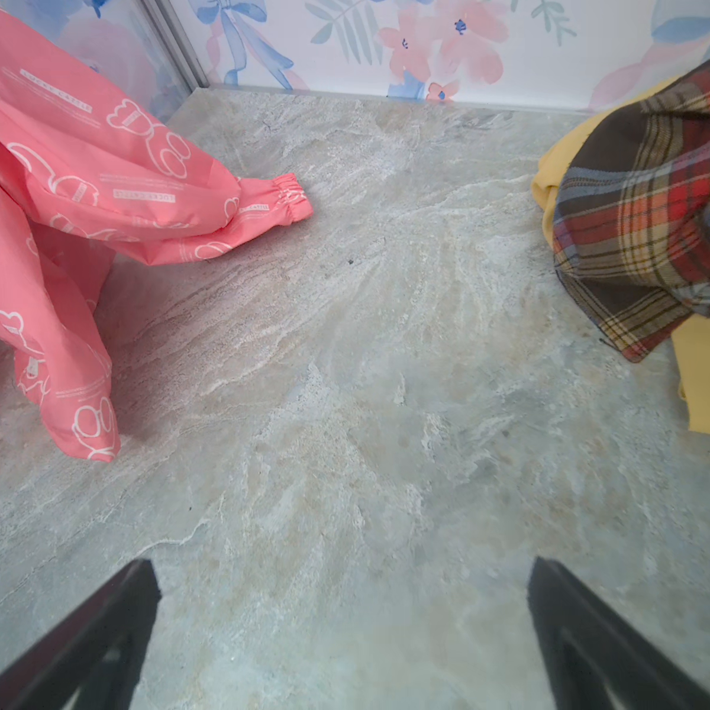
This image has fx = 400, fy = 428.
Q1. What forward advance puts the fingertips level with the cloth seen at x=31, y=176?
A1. 24.1cm

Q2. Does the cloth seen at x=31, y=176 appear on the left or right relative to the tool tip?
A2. Left

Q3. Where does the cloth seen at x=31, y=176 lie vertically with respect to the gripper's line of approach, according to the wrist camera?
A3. 6.7cm up

